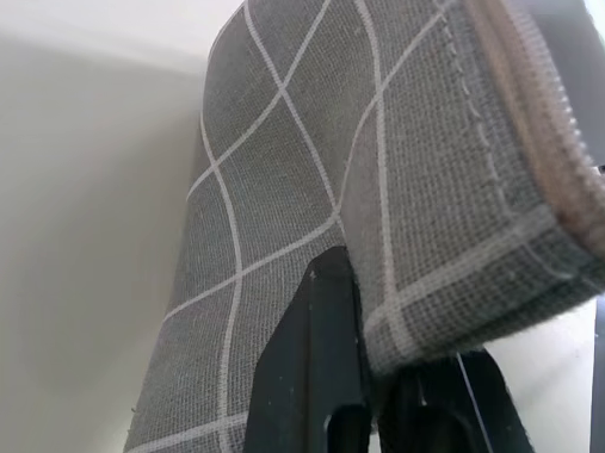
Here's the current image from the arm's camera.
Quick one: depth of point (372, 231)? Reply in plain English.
From where the picture was taken, point (372, 231) is about 70 mm away.

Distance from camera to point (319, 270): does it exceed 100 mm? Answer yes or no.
No

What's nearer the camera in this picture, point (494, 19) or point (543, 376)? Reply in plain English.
Of point (494, 19) and point (543, 376), the one in front from the camera's view is point (494, 19).

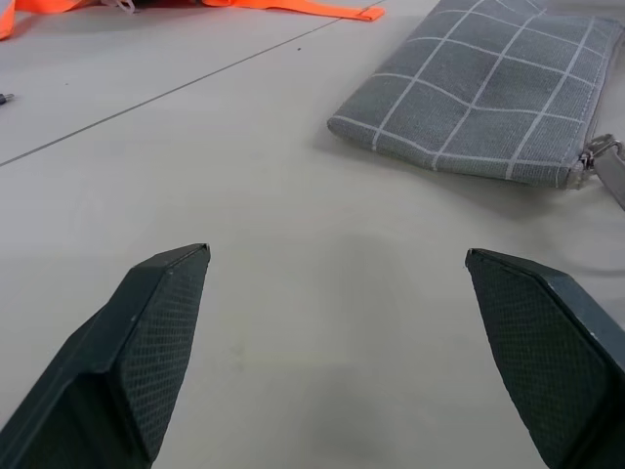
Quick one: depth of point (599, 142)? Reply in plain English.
From where the picture was taken, point (599, 142) is about 173 mm away.

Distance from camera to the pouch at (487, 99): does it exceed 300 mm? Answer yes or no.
No

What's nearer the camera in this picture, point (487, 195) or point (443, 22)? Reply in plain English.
Of point (487, 195) and point (443, 22), the one in front from the camera's view is point (487, 195).

